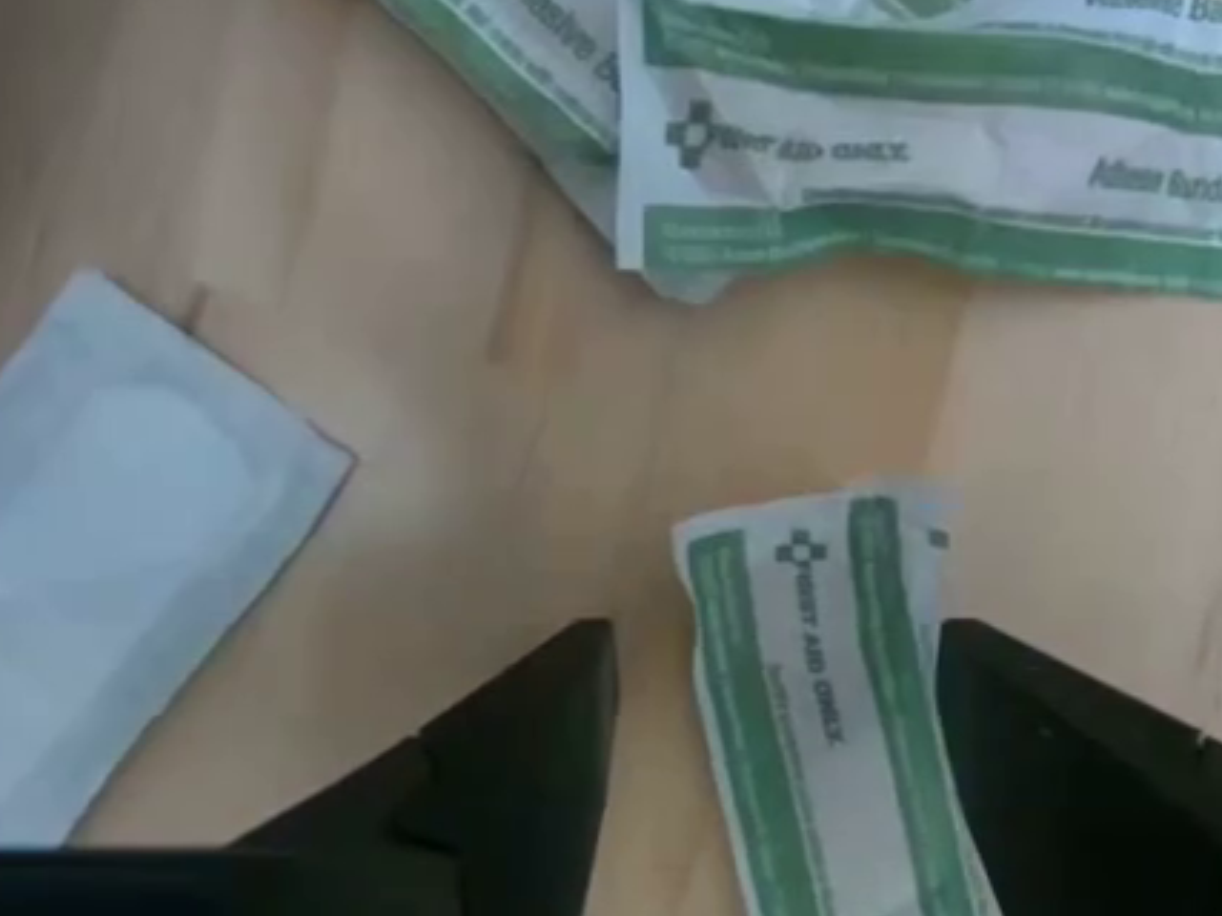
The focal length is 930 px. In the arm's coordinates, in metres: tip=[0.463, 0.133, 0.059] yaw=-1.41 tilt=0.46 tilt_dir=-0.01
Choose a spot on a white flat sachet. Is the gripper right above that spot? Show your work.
White flat sachet: pixel (47, 596)
Going straight down, the gripper lands at: (781, 669)
Offset right in the image ≈ -0.079 m
Offset up in the image ≈ 0.008 m
Image right, in the arm's axes = (cos(yaw), sin(yaw)) = (cos(-1.41), sin(-1.41)) = (0.160, -0.987)
Image up, in the arm's axes = (-sin(yaw), cos(yaw)) = (0.987, 0.160)
Move = offset right × image right + offset up × image up = -0.079 × (0.160, -0.987) + 0.008 × (0.987, 0.160) = (-0.005, 0.079) m
Target = tip + move = (0.463, 0.133) + (-0.005, 0.079) = (0.458, 0.212) m
Length of the move = √((-0.005)² + 0.079²) = 0.079 m
Lined up (within 0.02 m)? 0.079 ≥ 0.02, so no
